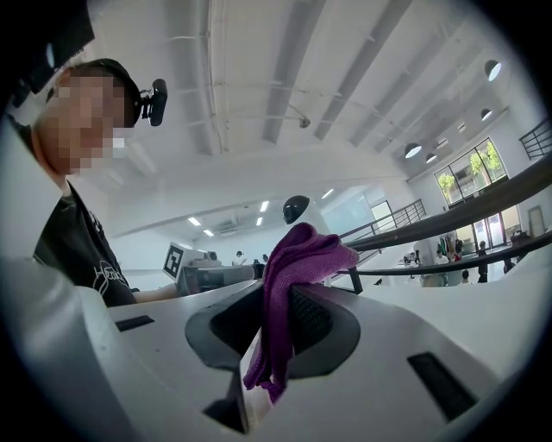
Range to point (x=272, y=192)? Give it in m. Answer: About 2.85 meters
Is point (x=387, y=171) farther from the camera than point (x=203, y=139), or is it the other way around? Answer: Point (x=387, y=171)
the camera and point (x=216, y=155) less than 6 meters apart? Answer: Yep
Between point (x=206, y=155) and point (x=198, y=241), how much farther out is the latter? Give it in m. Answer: About 3.25 meters
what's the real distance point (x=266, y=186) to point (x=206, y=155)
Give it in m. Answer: About 1.54 meters
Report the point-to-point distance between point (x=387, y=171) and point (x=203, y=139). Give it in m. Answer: About 6.51 meters
